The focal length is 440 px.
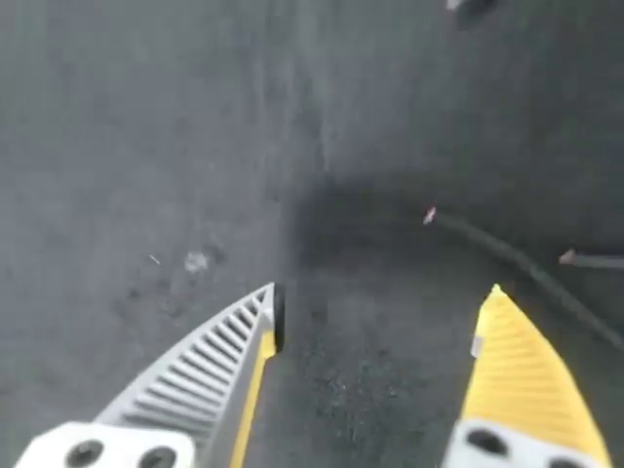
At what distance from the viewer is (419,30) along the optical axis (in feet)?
0.402

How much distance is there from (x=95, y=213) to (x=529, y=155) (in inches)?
5.23

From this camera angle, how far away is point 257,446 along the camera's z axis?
16.0cm

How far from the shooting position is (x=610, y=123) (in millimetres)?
126

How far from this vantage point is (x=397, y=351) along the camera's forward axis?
0.483ft

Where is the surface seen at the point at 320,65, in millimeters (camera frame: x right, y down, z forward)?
(5, -46, 126)

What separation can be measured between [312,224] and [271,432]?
7.8 centimetres

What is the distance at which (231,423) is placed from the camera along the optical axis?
0.086 meters

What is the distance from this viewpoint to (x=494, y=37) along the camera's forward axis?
0.122 m

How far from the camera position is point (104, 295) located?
0.483 feet

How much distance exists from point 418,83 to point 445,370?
0.302ft

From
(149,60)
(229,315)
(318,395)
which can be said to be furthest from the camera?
(318,395)

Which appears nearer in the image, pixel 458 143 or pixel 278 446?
pixel 458 143

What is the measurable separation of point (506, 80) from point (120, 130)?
0.113 metres

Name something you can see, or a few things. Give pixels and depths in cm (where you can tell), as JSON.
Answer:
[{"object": "thin black cable", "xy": [508, 255]}, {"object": "black cloth", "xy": [146, 146], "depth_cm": 13.4}]

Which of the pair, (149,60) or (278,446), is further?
(278,446)

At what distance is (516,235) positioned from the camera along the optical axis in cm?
13.5

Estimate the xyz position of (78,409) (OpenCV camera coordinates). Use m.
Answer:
(-0.080, 0.065, 0.160)
